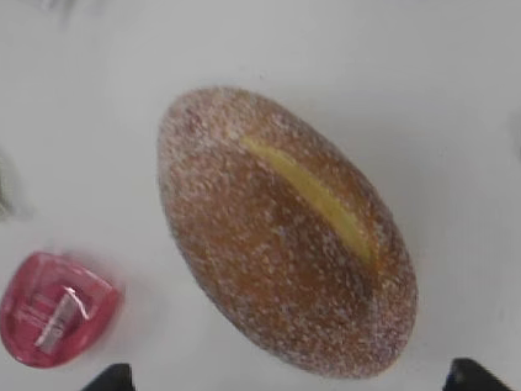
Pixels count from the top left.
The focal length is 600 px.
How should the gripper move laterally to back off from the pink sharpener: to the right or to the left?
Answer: right
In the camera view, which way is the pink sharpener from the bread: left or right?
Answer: left
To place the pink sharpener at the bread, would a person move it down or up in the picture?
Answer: up
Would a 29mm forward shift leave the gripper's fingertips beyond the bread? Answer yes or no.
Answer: no
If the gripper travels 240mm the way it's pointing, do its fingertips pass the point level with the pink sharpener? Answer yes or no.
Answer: yes
